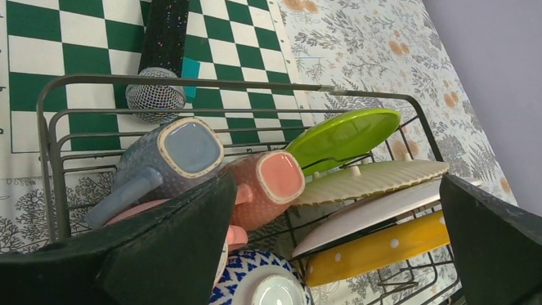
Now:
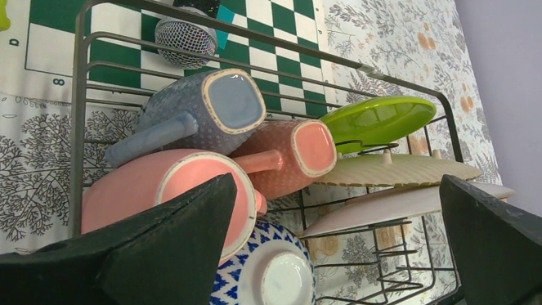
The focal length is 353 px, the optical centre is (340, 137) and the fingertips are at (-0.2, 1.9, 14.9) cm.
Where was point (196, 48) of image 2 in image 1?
[164, 104]
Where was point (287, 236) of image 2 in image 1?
[274, 260]
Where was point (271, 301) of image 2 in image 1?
out of view
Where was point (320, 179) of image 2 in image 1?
[295, 202]
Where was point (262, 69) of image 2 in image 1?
[233, 110]
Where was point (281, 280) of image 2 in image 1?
[271, 303]
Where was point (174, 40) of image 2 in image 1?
[143, 100]
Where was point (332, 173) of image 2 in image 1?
[305, 195]
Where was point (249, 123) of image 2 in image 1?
[209, 164]
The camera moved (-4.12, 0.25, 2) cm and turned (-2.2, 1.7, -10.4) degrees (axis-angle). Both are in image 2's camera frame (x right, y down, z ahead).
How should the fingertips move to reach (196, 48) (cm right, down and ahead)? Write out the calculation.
Same point in image 1: (164, 104)
Lens distortion: small
Corrected for the turn = (164, 104) rotated by (2.2, -1.7, 10.4) degrees = (160, 57)
Shift in x = 160 − 196 = -36 px
Pixels from centre = 160 − 340 = -180 px
Depth = (focal length × move right − pixels from centre × move ahead) ÷ shift = (353 × (-4.12) − (-180) × 2) ÷ (-36) = (-1454.36 − (-360)) ÷ (-36) = -1094.36 ÷ (-36) = 30.4 cm
Right of the camera = (x − centre x) × depth ÷ focal length = (196 − 340) × 30.4 ÷ 353 = -12.4 cm
Down from the camera = (y − centre y) × depth ÷ focal length = (48 − 137) × 30.4 ÷ 353 = -7.7 cm
Offset = (right, down, depth) − fingertips = (-12.4, -7.7, 30.4) − (-0.2, 1.9, 14.9) = (-12.2, -9.6, 15.5) cm
Between the fingers? no
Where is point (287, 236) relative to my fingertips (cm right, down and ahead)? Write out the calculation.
Same point in image 1: (274, 260)
Lens distortion: small
Corrected for the turn = (274, 260) rotated by (2.2, -1.7, 10.4) degrees = (244, 231)
Shift in x = 244 − 287 = -43 px
Pixels from centre = 244 − 340 = -96 px
Depth = (focal length × move right − pixels from centre × move ahead) ÷ shift = (353 × (-4.12) − (-96) × 2) ÷ (-43) = (-1454.36 − (-192)) ÷ (-43) = -1262.36 ÷ (-43) = 29.4 cm
Right of the camera = (x − centre x) × depth ÷ focal length = (287 − 340) × 29.4 ÷ 353 = -4.4 cm
Down from the camera = (y − centre y) × depth ÷ focal length = (236 − 137) × 29.4 ÷ 353 = 8.2 cm
Offset = (right, down, depth) − fingertips = (-4.4, 8.2, 29.4) − (-0.2, 1.9, 14.9) = (-4.2, 6.3, 14.5) cm
Between the fingers? no
